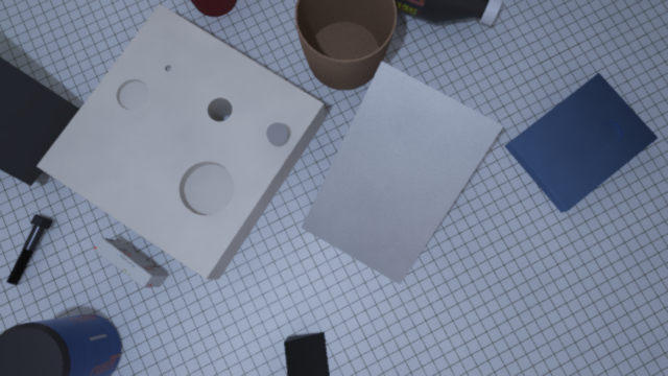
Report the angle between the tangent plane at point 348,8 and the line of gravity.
Approx. 6°
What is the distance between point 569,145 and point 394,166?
Approx. 0.21 metres
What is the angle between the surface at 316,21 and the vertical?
Approx. 6°
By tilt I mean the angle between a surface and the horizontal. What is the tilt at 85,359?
Approx. 90°
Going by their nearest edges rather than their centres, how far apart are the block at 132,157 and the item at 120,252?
Approx. 0.02 metres
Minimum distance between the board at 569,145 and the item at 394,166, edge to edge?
Approx. 0.04 metres
